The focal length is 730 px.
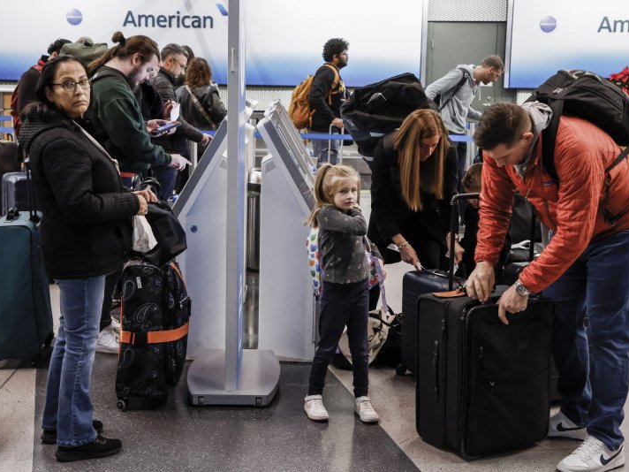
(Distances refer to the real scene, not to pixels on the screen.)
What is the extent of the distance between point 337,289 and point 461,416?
71cm

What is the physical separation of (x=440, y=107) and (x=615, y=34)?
274 inches

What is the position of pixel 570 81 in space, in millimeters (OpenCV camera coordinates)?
(860, -518, 2453)

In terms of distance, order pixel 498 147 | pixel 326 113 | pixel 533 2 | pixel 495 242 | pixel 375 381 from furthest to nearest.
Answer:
pixel 533 2 → pixel 326 113 → pixel 375 381 → pixel 495 242 → pixel 498 147

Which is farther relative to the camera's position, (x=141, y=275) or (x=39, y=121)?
(x=141, y=275)

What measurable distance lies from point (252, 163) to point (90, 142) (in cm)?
321

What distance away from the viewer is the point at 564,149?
2259 mm

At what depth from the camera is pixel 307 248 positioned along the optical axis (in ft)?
10.9

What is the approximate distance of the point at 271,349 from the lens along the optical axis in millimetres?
3690

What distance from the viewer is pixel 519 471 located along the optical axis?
102 inches

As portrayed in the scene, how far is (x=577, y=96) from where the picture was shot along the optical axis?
234cm

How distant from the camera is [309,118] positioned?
24.0ft

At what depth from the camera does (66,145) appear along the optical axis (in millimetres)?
2420

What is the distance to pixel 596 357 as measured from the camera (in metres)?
2.55

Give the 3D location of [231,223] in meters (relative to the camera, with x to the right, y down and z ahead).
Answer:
(-0.33, -0.05, 2.98)

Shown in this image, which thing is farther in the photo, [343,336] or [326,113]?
[326,113]

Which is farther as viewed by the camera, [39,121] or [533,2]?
[533,2]

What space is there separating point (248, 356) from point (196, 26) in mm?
9165

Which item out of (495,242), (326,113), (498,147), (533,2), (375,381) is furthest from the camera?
(533,2)

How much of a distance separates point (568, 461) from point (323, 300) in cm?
109

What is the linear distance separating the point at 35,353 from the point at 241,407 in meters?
1.12

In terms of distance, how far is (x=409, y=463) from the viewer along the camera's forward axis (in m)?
2.63

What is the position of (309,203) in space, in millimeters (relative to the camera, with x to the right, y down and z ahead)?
(-24, -158, 3599)
